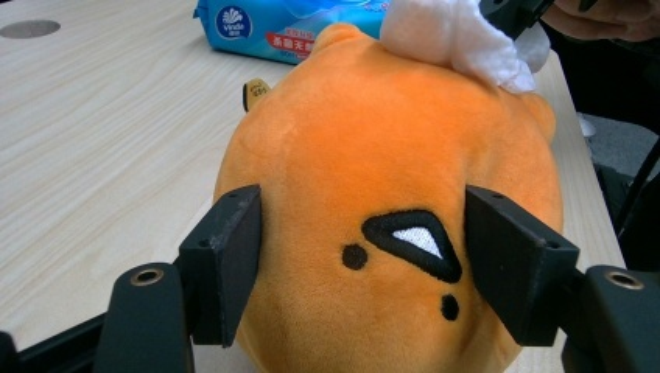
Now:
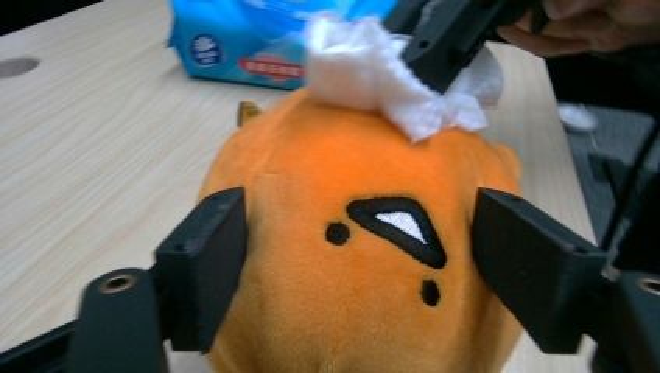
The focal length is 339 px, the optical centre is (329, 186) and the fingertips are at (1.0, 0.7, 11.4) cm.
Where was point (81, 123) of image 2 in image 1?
[106, 86]
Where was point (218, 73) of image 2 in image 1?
[243, 47]
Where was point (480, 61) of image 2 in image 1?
[531, 30]
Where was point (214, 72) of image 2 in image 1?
[239, 45]
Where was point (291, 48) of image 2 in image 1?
[319, 25]
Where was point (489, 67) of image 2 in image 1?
[538, 37]
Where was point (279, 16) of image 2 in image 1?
out of view
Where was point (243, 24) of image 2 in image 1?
out of view
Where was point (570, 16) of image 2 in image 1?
[614, 0]
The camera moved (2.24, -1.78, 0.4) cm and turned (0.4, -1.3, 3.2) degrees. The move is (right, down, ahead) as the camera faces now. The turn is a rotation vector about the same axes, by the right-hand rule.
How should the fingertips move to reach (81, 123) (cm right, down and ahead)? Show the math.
Match in image 1: (106, 86)
Lens distortion: small
Corrected for the turn = (106, 86) rotated by (-0.4, 1.3, -3.2) degrees = (112, 102)
Parallax in x = 112 - 81 = 31 px
Pixels from centre = 112 - 329 = -217 px
Depth = (focal length * move right - pixels from centre * move ahead) / parallax = (339 * 2.24 - (-217) * 0.4) / 31 = (759.36 - (-86.8)) / 31 = 846.16 / 31 = 27.3 cm
Right of the camera ~ -20.2 cm
Down from the camera ~ -5.2 cm
From the fingertips = (right, down, depth) - fingertips = (-20.2, -5.2, 27.3) - (1.0, 0.7, 11.4) = (-21.2, -5.9, 15.9) cm
Is that point where the fingertips would close? no
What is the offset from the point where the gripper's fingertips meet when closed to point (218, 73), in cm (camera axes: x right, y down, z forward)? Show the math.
Match in image 1: (243, 47)
Lens distortion: small
Corrected for the turn = (243, 47) rotated by (-0.4, 1.3, -3.2) degrees = (244, 55)
Parallax in x = 244 - 218 = 26 px
Pixels from centre = 244 - 329 = -85 px
Depth = (focal length * move right - pixels from centre * move ahead) / parallax = (339 * 2.24 - (-85) * 0.4) / 26 = (759.36 - (-34)) / 26 = 793.36 / 26 = 30.5 cm
Right of the camera = (x - centre x) * depth / focal length = (218 - 329) * 30.5 / 339 = -10.0 cm
Down from the camera = (y - centre y) * depth / focal length = (73 - 186) * 30.5 / 339 = -10.2 cm
From the fingertips = (right, down, depth) - fingertips = (-10.0, -10.2, 30.5) - (1.0, 0.7, 11.4) = (-11.0, -10.9, 19.1) cm
Is that point where the fingertips would close? no
